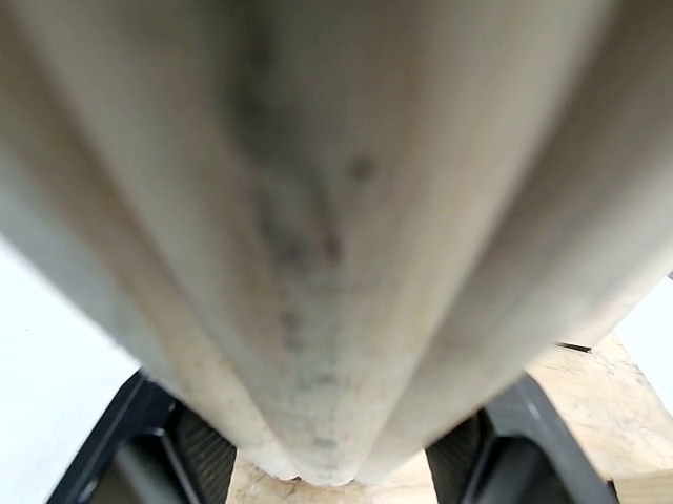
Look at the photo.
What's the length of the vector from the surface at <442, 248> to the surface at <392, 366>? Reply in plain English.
Just about 0.023 m.
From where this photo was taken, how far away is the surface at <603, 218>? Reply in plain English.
Depth: 0.038 m.
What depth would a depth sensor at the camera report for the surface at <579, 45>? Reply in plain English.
Estimated at 0.030 m.
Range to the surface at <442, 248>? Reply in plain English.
The camera is 0.039 m from the surface at <442, 248>.
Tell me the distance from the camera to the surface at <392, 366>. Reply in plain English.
I'd estimate 0.052 m.
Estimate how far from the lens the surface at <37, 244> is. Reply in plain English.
It's about 0.040 m away.
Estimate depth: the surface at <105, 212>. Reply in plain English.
Roughly 0.039 m from the viewpoint.
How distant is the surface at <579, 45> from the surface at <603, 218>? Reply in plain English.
Approximately 0.019 m.
